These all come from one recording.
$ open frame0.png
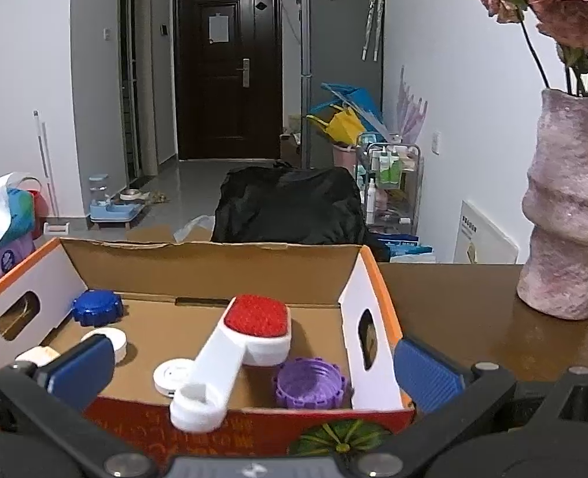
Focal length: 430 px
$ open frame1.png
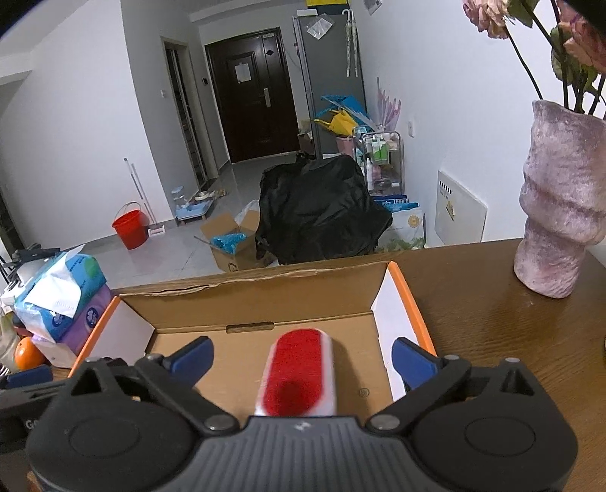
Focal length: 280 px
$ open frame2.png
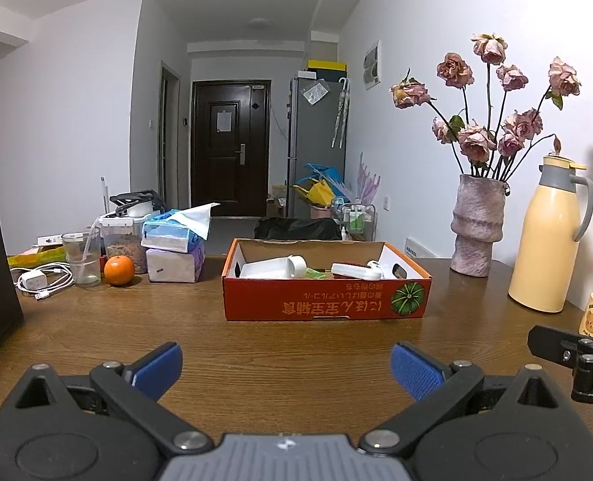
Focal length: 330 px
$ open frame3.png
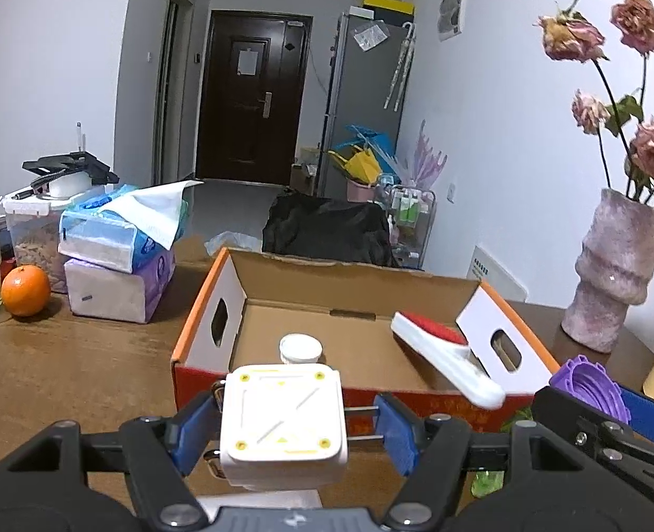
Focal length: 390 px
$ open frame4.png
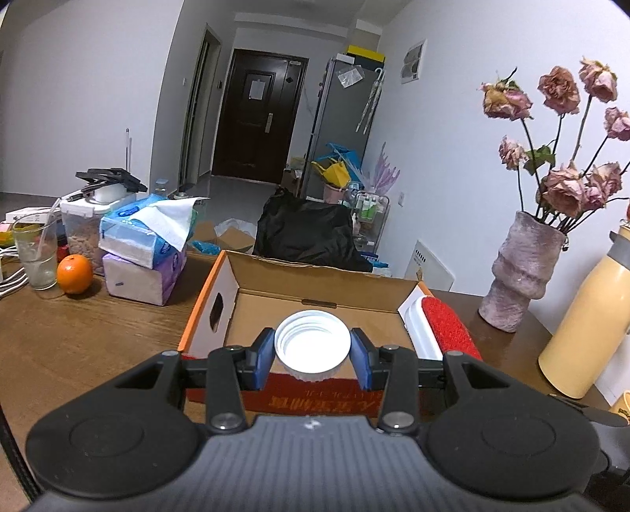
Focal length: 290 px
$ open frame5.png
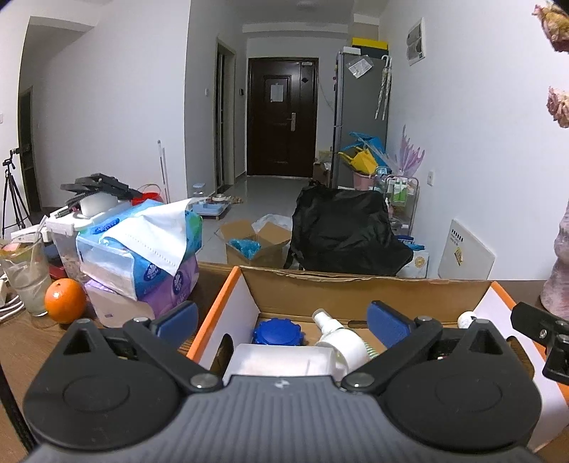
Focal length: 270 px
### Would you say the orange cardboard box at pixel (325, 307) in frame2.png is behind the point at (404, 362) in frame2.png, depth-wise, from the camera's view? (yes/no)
Yes

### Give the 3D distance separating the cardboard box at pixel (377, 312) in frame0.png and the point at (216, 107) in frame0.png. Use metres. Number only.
4.458

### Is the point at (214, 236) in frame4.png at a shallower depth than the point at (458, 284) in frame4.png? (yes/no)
No

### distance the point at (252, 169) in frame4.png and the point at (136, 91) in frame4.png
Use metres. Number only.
2.587

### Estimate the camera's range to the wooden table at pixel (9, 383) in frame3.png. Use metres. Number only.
0.259

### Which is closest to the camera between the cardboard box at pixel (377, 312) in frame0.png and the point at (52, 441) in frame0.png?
point at (52, 441) in frame0.png

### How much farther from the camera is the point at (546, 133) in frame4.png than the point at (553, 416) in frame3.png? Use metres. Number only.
0.523

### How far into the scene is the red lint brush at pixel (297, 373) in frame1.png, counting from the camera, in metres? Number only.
0.202

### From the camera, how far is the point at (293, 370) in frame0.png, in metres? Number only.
0.309

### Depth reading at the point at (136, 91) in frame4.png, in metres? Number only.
1.882

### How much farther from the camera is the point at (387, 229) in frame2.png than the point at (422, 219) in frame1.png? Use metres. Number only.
0.621

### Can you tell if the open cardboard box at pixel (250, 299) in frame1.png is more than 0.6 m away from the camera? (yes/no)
No

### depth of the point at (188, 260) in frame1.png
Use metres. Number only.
1.976

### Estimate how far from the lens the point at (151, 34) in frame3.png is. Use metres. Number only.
2.463

